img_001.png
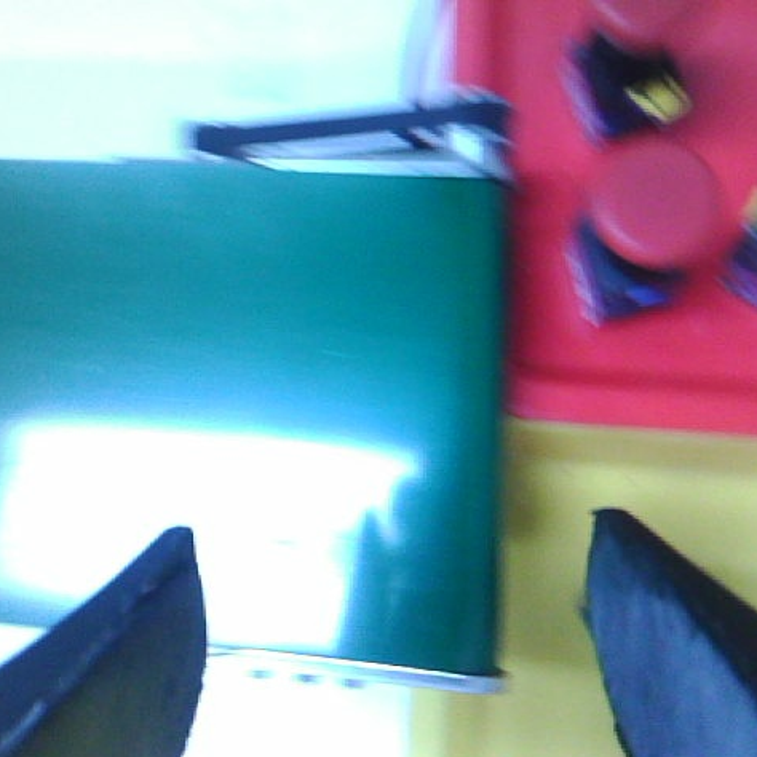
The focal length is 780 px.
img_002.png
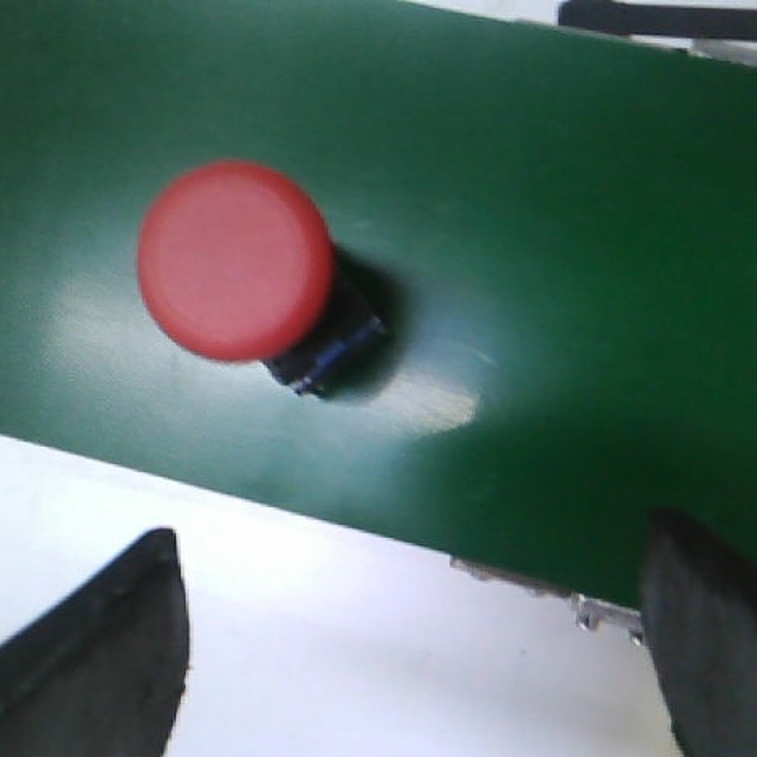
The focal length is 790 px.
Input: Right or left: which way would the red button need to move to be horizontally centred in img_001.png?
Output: left
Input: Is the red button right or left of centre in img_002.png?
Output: left
